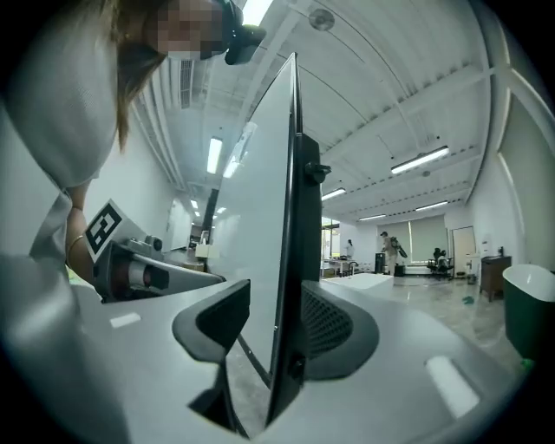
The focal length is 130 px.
closer one? the spot at (x=172, y=135) / the spot at (x=179, y=122)
Answer in a sentence.
It's the spot at (x=179, y=122).
the spot at (x=333, y=159) further than 1 m from cam
Yes.
Tell me whether the spot at (x=238, y=99) is closer to the camera than the spot at (x=333, y=180).
Yes.
